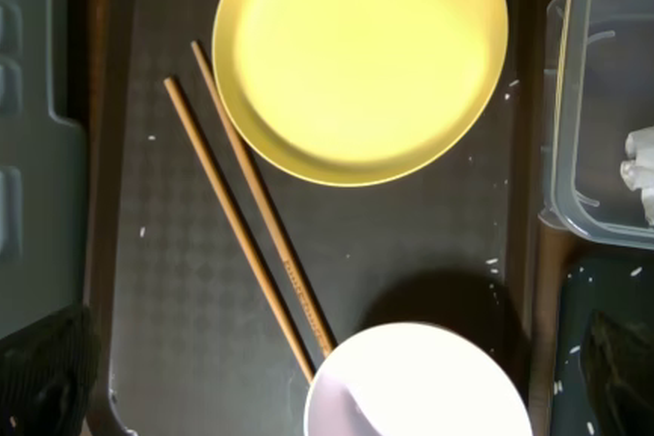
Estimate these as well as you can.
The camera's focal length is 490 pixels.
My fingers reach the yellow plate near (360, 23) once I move 1.5 centimeters to the right, 2.6 centimeters up and 25.7 centimeters forward.
